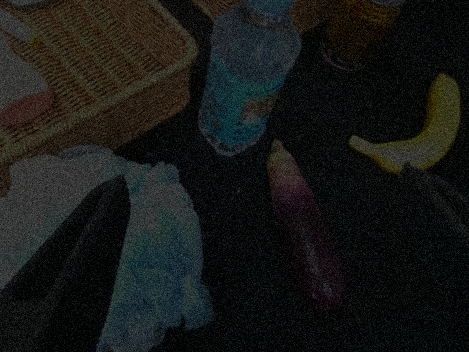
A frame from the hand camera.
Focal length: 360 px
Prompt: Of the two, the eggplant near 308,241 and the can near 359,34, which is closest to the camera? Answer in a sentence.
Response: I'd say the eggplant.

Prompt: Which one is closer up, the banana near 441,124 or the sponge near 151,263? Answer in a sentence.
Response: The sponge is closer.

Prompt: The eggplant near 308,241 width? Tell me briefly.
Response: Approximately 40 millimeters.

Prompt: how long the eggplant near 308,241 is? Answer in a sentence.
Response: I make the eggplant near 308,241 about 164 millimeters.

